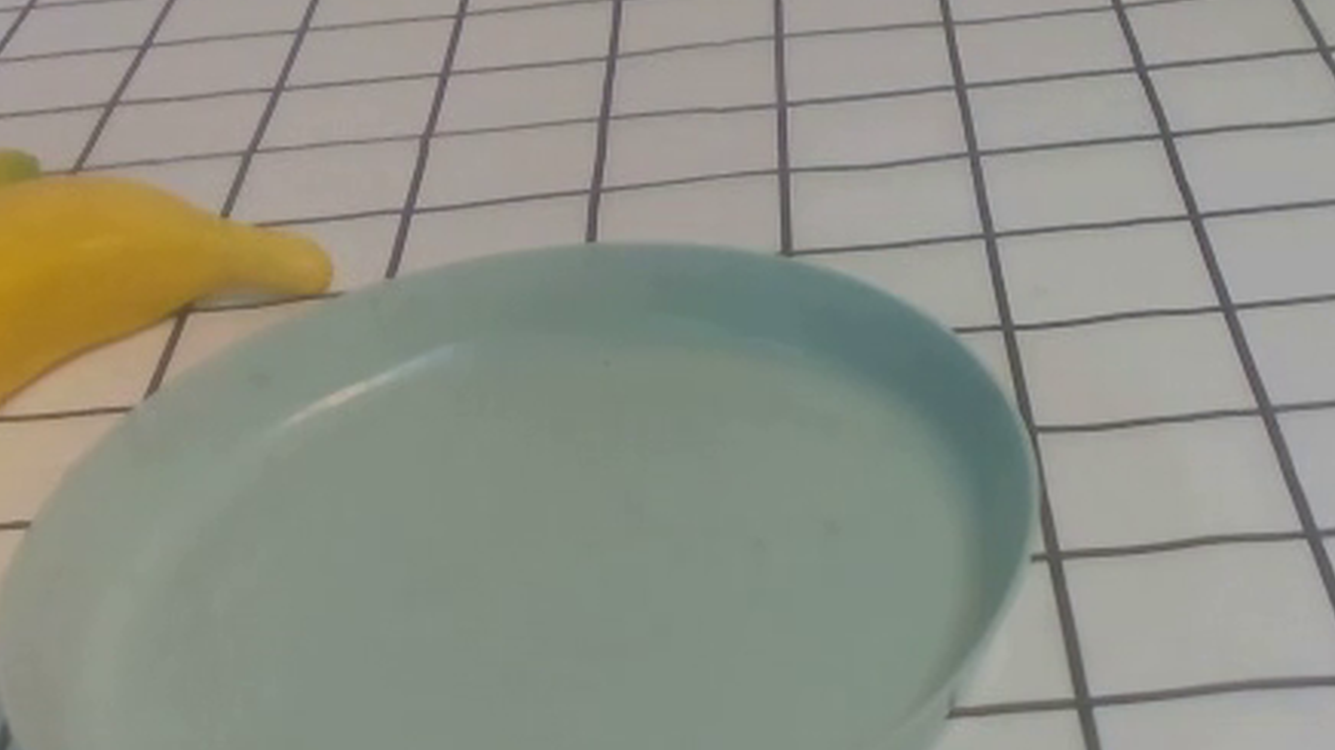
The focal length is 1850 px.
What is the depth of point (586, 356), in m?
0.413
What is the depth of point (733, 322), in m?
0.411
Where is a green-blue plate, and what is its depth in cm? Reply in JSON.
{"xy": [509, 589], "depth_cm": 35.8}
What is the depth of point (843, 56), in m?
0.518
